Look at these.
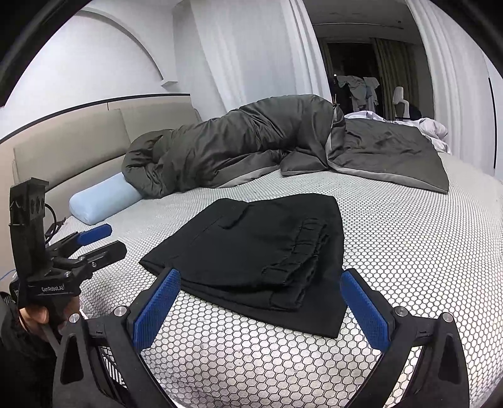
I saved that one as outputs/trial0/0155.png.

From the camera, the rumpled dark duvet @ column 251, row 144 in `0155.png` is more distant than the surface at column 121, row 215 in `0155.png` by 15.2 cm.
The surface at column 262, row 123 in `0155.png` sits 78.5 cm from the camera.
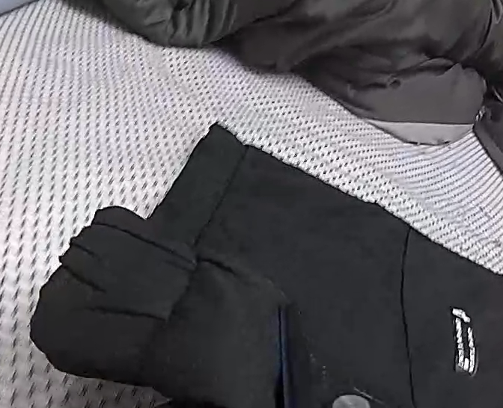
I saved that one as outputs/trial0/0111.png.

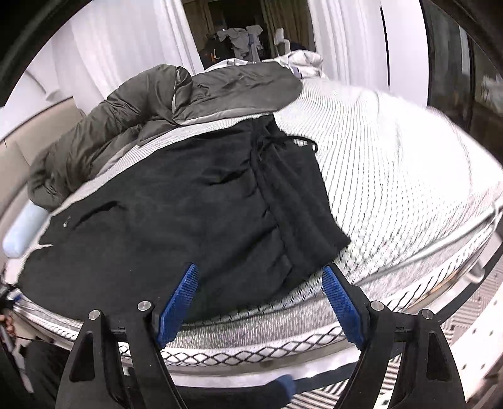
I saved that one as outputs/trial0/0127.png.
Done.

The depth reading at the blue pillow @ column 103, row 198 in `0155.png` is 66.7 cm.
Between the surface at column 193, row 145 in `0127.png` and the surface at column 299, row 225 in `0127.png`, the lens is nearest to the surface at column 299, row 225 in `0127.png`.
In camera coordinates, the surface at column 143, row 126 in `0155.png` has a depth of 122.2 cm.
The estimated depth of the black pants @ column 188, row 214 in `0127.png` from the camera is 20.5 cm.
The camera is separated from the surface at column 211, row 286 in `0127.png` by 14.2 cm.
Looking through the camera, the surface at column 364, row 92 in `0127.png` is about 50.2 cm away.
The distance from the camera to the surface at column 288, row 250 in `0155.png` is 26.4 cm.
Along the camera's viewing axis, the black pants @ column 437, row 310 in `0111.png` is 33.4 cm out.
